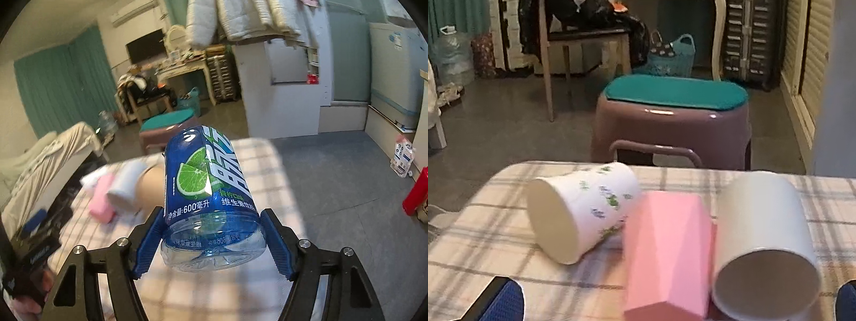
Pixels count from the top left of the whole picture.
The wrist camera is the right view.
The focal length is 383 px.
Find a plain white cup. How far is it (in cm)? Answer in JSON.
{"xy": [763, 245], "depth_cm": 21.8}
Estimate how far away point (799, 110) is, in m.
1.748
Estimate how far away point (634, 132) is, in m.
0.756
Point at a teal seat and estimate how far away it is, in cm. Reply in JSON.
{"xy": [675, 93], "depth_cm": 80.0}
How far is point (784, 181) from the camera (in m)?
0.286
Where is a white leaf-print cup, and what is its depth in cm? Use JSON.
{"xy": [580, 210], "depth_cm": 27.0}
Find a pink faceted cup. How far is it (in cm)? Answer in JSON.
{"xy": [671, 265], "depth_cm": 22.4}
